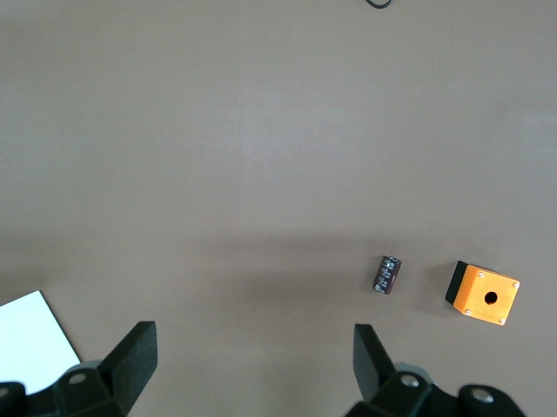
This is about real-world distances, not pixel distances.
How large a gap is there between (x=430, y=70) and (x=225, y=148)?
1.196 feet

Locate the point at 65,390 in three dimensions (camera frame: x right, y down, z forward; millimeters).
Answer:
(-69, 58, 108)

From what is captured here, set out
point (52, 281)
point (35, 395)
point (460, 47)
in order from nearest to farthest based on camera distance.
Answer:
point (35, 395), point (460, 47), point (52, 281)

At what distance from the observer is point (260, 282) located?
1.976 ft

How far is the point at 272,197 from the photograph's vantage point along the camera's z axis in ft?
1.916

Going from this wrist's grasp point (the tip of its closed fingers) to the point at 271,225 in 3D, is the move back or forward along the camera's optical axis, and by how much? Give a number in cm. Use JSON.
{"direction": "forward", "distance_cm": 42.6}

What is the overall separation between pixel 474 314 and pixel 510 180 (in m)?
0.236

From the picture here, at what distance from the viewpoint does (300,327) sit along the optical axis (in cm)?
61.0

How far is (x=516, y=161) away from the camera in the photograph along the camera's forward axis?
56.7 cm

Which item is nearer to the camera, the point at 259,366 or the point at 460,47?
the point at 460,47

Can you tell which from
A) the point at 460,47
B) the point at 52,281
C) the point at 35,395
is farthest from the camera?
the point at 52,281

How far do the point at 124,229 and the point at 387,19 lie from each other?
57.3 centimetres

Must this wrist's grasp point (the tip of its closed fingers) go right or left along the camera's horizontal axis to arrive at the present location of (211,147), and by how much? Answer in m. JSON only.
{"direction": "left", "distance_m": 0.107}

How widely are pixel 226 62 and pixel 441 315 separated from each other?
1.902 ft

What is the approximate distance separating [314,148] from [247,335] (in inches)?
14.05

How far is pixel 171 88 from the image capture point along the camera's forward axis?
0.568 metres

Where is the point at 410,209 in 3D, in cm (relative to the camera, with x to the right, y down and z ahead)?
(22.4, 0.0, 58.0)

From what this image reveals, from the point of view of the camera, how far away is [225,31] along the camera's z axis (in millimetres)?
555

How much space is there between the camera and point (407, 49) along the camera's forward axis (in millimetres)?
551

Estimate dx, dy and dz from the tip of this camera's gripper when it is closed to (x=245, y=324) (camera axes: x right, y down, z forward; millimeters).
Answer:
(-53, 149, 448)

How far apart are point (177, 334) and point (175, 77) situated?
1.501 ft

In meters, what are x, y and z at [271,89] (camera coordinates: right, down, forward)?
(-0.016, -0.201, 0.564)

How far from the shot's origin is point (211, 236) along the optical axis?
59.5 centimetres

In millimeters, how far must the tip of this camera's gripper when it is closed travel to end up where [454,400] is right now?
89

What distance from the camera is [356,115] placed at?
0.565 m

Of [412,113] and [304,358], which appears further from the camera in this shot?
[304,358]
